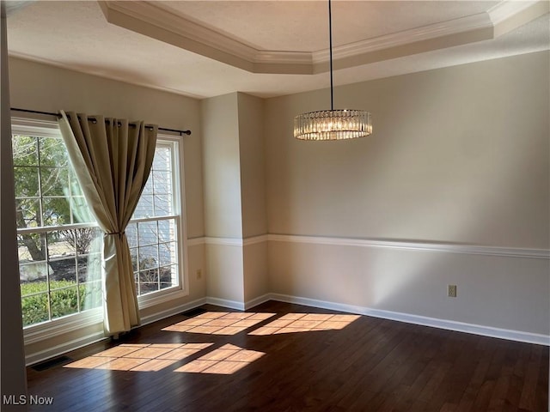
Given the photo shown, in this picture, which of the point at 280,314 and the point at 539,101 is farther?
the point at 280,314

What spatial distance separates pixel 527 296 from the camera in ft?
11.4

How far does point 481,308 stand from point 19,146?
4.26 meters

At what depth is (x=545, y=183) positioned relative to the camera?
3.36 metres

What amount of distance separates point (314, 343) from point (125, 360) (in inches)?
64.1

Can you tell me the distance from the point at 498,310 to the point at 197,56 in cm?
346

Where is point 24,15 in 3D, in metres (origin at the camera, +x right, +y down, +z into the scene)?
(-1.54, -1.17, 2.45)

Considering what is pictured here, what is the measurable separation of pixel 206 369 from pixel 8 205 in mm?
1982

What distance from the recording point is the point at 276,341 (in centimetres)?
366

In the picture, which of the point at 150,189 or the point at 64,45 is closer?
the point at 64,45

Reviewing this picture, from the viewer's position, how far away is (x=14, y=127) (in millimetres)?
3184

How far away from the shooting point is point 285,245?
489cm

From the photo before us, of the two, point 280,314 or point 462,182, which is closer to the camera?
point 462,182

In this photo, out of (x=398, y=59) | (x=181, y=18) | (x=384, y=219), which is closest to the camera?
(x=181, y=18)

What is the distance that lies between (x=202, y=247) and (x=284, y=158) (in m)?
1.49

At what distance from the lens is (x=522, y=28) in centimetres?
289

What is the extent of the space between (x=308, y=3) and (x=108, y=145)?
2.20m

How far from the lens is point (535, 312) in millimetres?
3428

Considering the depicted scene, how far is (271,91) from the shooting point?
15.0ft

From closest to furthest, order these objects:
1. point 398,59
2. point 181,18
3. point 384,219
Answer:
1. point 181,18
2. point 398,59
3. point 384,219

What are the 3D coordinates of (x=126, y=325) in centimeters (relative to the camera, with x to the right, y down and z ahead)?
(-141, 114, 379)

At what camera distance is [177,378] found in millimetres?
2986

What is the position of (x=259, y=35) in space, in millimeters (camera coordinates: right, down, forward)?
(-127, -1438, 3359)
